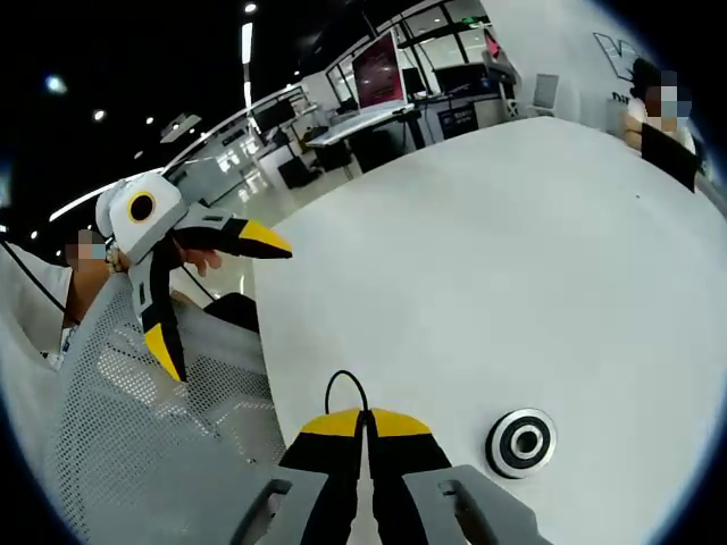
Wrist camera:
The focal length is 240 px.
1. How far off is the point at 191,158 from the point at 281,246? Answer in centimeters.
about 604.4 centimeters
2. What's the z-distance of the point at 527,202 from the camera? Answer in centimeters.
about 24.7 centimeters
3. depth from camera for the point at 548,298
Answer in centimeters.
about 15.9 centimeters
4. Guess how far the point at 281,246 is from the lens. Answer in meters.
about 0.170 meters
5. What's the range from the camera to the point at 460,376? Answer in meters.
about 0.150 meters
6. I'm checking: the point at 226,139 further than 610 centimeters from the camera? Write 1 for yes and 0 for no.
0
